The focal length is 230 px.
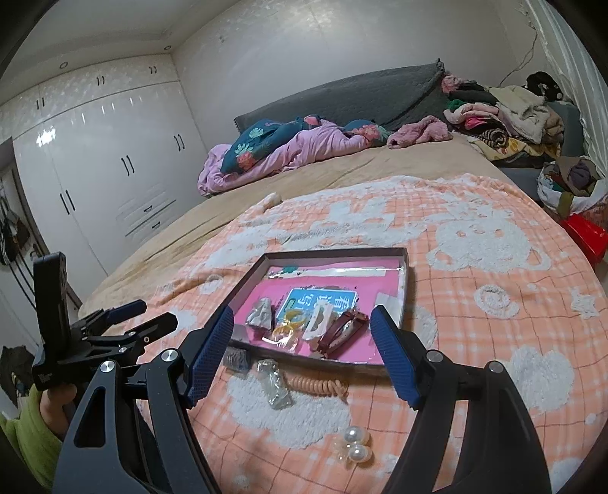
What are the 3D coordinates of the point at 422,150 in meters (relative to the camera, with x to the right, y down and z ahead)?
(0.638, -0.523, 1.034)

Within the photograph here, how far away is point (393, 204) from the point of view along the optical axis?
0.618 metres

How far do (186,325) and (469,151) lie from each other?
131.3cm

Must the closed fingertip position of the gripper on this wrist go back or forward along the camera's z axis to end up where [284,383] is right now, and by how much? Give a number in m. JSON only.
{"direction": "forward", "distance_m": 0.137}

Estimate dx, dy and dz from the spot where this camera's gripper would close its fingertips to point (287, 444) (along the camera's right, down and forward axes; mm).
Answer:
(-18, 186, 69)

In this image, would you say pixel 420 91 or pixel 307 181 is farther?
pixel 420 91

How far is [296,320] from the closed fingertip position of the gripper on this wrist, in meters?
0.230

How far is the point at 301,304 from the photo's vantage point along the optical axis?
0.387 m

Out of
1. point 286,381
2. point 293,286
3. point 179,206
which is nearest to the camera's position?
point 286,381

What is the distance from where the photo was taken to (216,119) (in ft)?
8.083

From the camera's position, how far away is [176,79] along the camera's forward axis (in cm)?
218.3

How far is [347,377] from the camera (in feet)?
0.835

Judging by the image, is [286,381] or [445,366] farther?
[286,381]

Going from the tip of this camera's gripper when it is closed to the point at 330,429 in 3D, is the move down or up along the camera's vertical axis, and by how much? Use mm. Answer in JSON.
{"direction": "down", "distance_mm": 167}

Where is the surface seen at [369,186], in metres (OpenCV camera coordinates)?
(0.236, -0.220, 0.771)

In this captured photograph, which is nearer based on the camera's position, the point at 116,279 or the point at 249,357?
the point at 249,357

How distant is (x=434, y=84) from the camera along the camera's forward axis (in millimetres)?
1324

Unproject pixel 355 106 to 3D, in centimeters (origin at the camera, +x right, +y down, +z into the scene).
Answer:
(46.6, -123.4, 170.7)

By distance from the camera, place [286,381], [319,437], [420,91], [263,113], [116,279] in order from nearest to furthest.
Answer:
[319,437] → [286,381] → [116,279] → [420,91] → [263,113]

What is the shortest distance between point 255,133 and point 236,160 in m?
0.259

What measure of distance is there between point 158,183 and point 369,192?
2.391m

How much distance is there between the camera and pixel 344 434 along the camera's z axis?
175mm

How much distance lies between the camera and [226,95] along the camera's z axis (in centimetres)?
222.7

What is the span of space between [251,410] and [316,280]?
258 millimetres

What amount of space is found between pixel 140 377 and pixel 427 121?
68.49 inches

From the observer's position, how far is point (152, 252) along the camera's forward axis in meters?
1.029

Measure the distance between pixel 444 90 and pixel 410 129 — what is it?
686 mm
